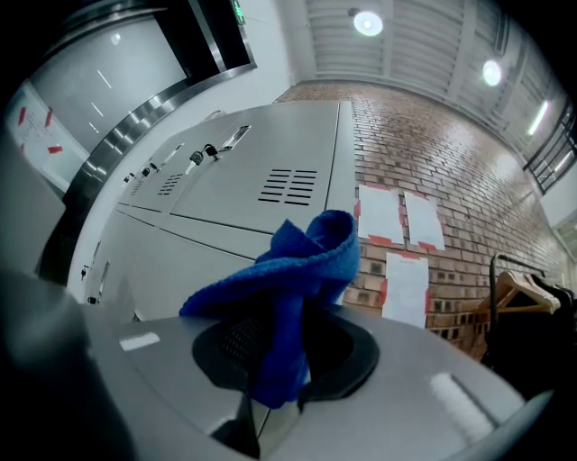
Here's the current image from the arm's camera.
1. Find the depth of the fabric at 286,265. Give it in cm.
6.6
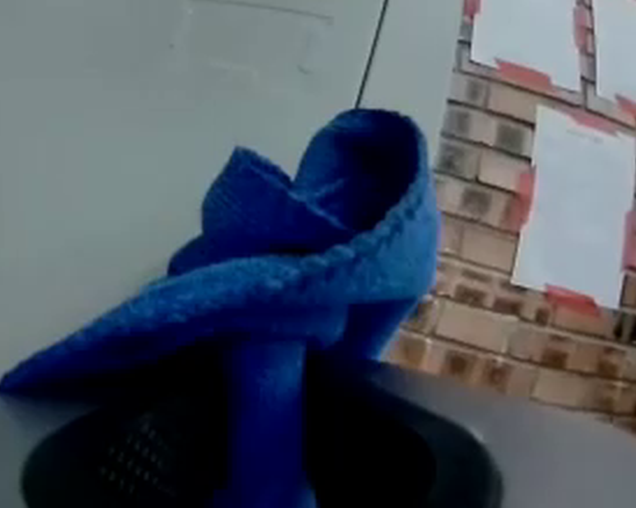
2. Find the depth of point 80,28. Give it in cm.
12.7
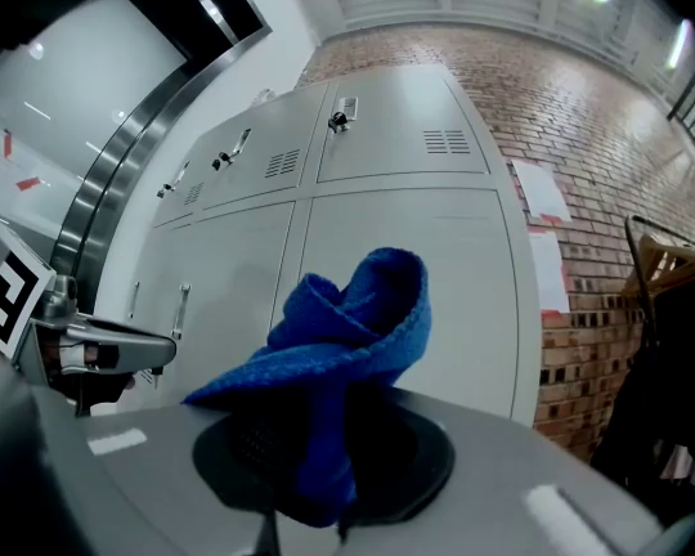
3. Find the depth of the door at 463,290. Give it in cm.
20.0
